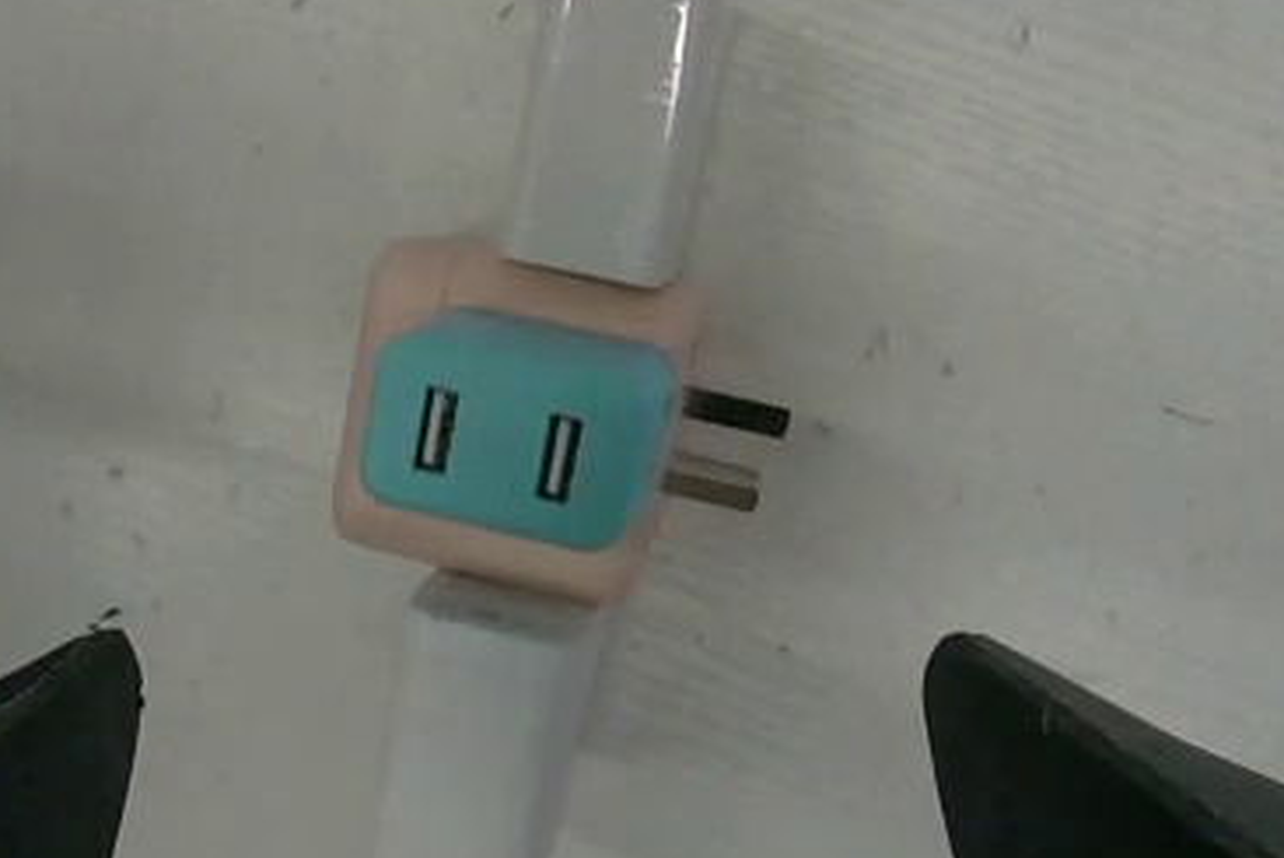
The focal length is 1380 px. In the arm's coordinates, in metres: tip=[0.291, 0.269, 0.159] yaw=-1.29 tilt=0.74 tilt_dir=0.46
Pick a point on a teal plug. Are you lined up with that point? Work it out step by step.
Teal plug: pixel (516, 446)
Spot straight below the gripper: (594, 567)
Gap right in the image ≈ -0.009 m
Gap up in the image ≈ 0.019 m
Image right, in the arm's axes = (cos(yaw), sin(yaw)) = (cos(-1.29), sin(-1.29)) = (0.277, -0.961)
Image up, in the arm's axes = (-sin(yaw), cos(yaw)) = (0.961, 0.277)
Move = gap right × image right + gap up × image up = -0.009 × (0.277, -0.961) + 0.019 × (0.961, 0.277) = (0.016, 0.014) m
Goal = tip + move = (0.291, 0.269) + (0.016, 0.014) = (0.307, 0.283) m
Length of the move = √(0.016² + 0.014²) = 0.021 m
Lined up (within 0.02 m)? 0.021 ≥ 0.02, so no
